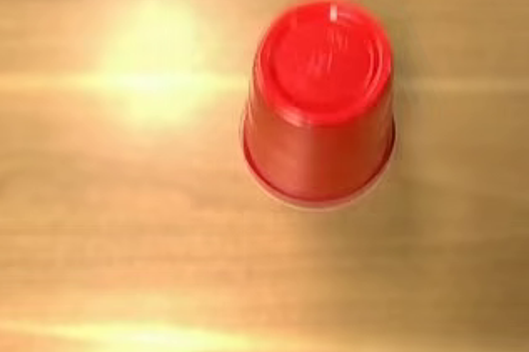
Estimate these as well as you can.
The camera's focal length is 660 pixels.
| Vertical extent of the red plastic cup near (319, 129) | 114 mm. |
